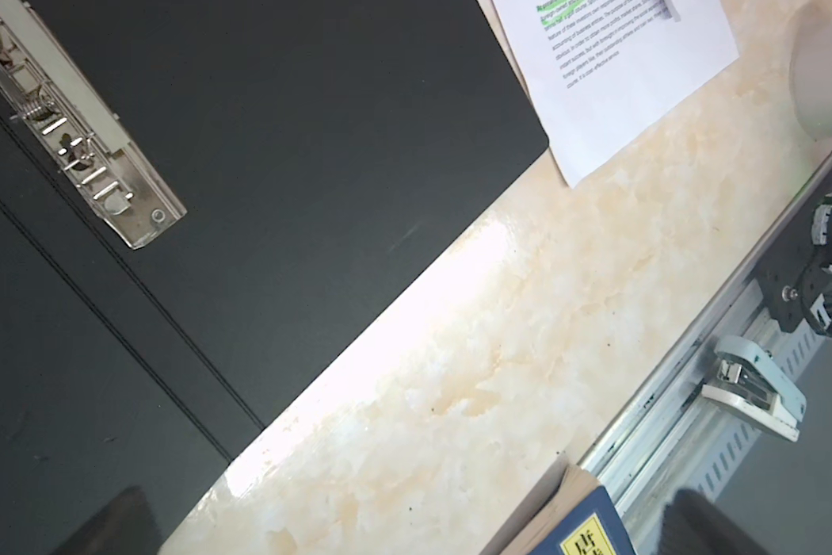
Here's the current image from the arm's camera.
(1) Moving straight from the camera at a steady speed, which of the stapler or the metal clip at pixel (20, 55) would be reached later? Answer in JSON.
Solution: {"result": "the stapler"}
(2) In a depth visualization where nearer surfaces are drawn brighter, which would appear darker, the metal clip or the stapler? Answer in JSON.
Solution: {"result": "the stapler"}
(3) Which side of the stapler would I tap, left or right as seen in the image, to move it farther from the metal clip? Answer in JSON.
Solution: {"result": "left"}
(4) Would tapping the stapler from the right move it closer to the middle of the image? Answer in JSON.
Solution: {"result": "yes"}
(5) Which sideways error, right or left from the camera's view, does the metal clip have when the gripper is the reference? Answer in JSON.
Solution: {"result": "left"}
